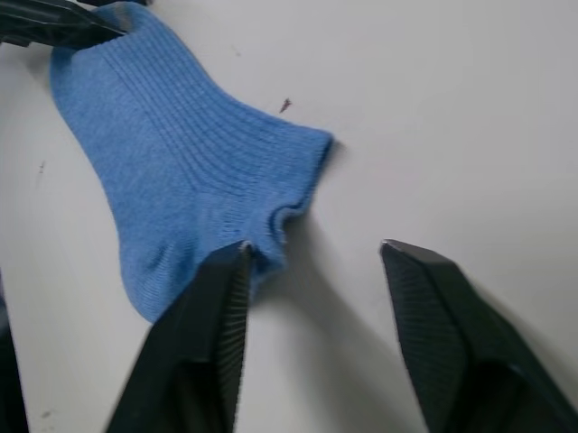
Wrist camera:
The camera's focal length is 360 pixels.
### From the camera, how far is point (405, 331)?
about 8.2 cm

### Quick one: depth of point (313, 238)?
about 11.8 cm

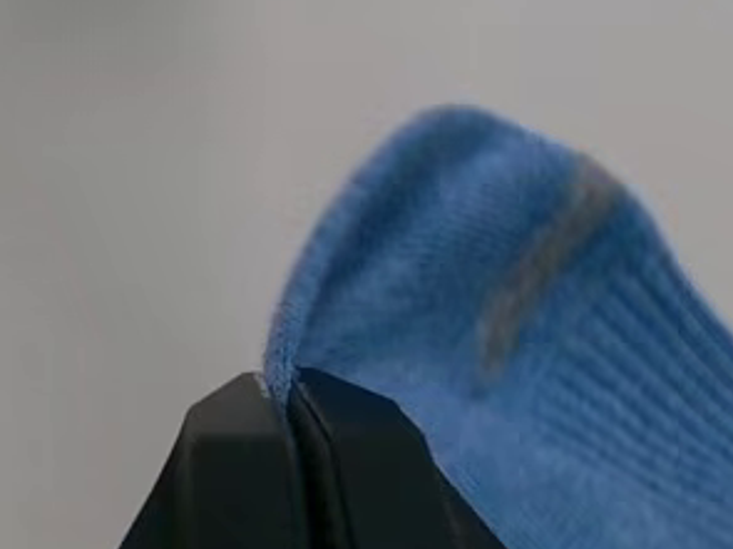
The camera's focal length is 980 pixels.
### From the camera, how far is point (500, 488)?
about 11.0 cm

### Quick one: depth of point (480, 177)?
about 12.8 cm

